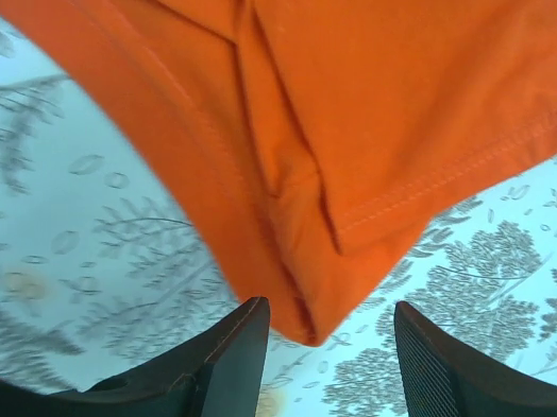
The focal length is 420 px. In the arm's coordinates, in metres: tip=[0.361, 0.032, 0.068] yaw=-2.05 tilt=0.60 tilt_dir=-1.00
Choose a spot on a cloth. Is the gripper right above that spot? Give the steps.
Cloth: pixel (310, 129)
Where the gripper would land: (305, 277)
Offset right in the image ≈ 0.004 m
Offset up in the image ≈ 0.060 m
Image right, in the arm's axes = (cos(yaw), sin(yaw)) = (cos(-2.05), sin(-2.05)) = (-0.461, -0.887)
Image up, in the arm's axes = (-sin(yaw), cos(yaw)) = (0.887, -0.461)
Move = offset right · image right + offset up · image up = 0.004 · (-0.461, -0.887) + 0.060 · (0.887, -0.461) = (0.051, -0.031) m
Target = tip + move = (0.361, 0.032) + (0.051, -0.031) = (0.412, 0.001) m
Length of the move = √(0.051² + (-0.031)²) = 0.060 m
Lined up (within 0.02 m)? 0.060 ≥ 0.02, so no
